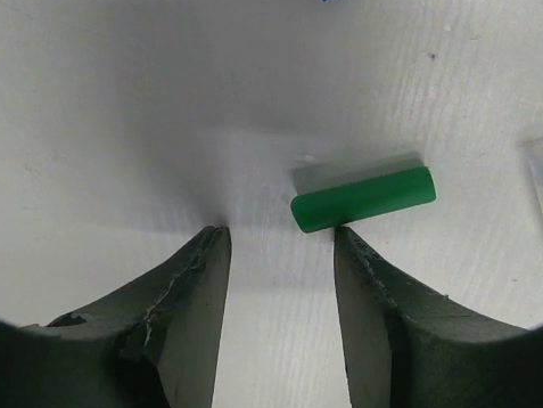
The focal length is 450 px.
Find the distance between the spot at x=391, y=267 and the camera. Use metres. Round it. Around 0.10 m
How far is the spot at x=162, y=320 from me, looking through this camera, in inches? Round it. Around 3 in
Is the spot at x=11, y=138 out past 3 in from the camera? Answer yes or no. Yes
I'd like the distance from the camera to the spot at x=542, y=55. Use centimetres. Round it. Around 11 cm
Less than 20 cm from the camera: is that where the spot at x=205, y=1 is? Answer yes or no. Yes
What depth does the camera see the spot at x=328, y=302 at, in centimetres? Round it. Around 17 cm
